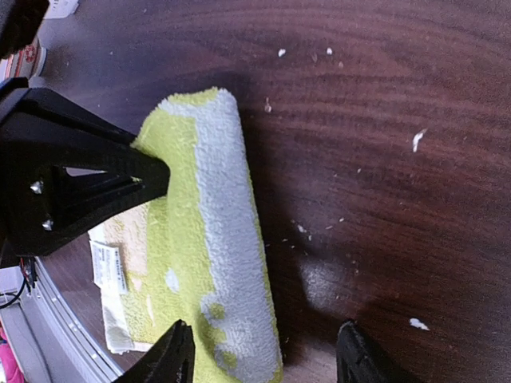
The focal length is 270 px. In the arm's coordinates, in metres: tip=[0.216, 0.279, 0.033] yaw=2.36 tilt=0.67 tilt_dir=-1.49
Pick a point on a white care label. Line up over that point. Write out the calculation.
White care label: at (108, 275)
Where the gripper would land: (263, 334)
Error right in the picture ≈ -0.109 m
Error up in the picture ≈ 0.003 m
Picture right, in the arm's axes = (cos(yaw), sin(yaw)) = (cos(2.36), sin(2.36)) = (-0.710, 0.704)
Picture up, in the arm's axes = (-sin(yaw), cos(yaw)) = (-0.704, -0.710)
Move = error right × picture right + error up × picture up = -0.109 × (-0.710, 0.704) + 0.003 × (-0.704, -0.710) = (0.075, -0.079) m
New position = tip + move = (0.216, 0.279) + (0.075, -0.079) = (0.291, 0.200) m
Distance to move = √(0.075² + (-0.079)²) = 0.109 m
Lined up to begin with (within 0.02 m)? 0.109 ≥ 0.02, so no
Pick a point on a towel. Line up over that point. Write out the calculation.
Towel: at (190, 246)
Where the gripper would land: (263, 334)
Error right in the picture ≈ -0.024 m
Error up in the picture ≈ 0.034 m
Picture right, in the arm's axes = (cos(yaw), sin(yaw)) = (cos(2.36), sin(2.36)) = (-0.710, 0.704)
Picture up, in the arm's axes = (-sin(yaw), cos(yaw)) = (-0.704, -0.710)
Move = error right × picture right + error up × picture up = -0.024 × (-0.710, 0.704) + 0.034 × (-0.704, -0.710) = (-0.007, -0.041) m
New position = tip + move = (0.216, 0.279) + (-0.007, -0.041) = (0.209, 0.238) m
Distance to move = √((-0.007)² + (-0.041)²) = 0.042 m
Lined up to begin with (within 0.02 m)? 0.042 ≥ 0.02, so no
